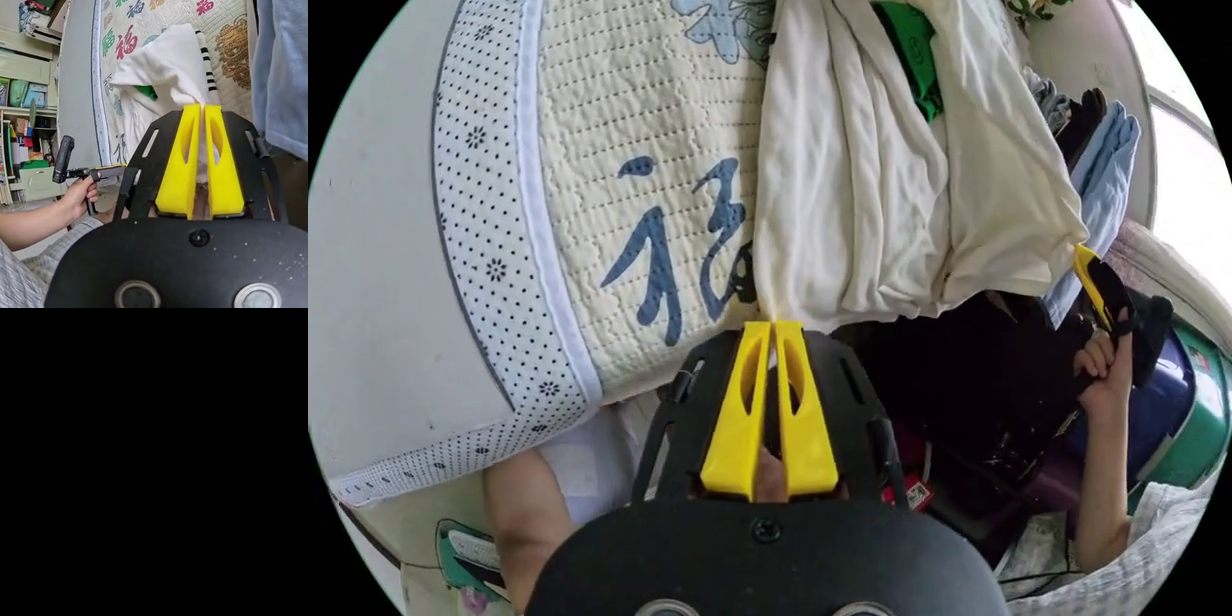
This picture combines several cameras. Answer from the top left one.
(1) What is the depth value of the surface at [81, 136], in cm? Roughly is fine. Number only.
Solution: 71
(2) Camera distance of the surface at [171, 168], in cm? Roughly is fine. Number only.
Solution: 8
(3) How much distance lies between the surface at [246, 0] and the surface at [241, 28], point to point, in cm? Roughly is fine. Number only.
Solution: 7
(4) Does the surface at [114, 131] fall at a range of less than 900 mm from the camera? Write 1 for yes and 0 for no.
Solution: 1
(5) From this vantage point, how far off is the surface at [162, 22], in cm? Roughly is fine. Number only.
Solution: 37
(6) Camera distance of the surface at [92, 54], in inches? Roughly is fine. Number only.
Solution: 24
